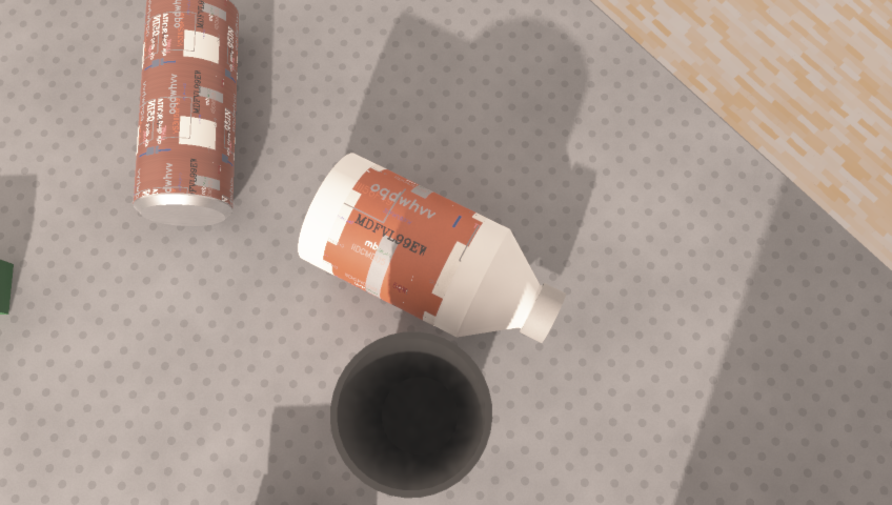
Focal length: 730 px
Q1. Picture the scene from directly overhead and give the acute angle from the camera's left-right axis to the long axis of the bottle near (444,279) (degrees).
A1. 27°

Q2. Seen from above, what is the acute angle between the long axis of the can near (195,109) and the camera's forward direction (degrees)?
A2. 2°

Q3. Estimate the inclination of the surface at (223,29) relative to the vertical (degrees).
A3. 29°

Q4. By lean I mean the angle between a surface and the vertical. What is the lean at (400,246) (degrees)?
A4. 75°

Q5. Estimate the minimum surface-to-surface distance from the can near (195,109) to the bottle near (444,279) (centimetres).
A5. 5.1 cm

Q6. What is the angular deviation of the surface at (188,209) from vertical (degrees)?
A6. 0°

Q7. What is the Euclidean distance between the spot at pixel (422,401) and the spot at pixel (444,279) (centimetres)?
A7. 8.4 cm

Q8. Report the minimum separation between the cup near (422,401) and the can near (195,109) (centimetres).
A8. 12.9 cm

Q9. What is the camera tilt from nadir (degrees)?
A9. 13°

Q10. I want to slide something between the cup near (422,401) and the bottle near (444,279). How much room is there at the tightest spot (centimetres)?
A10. 1.8 cm

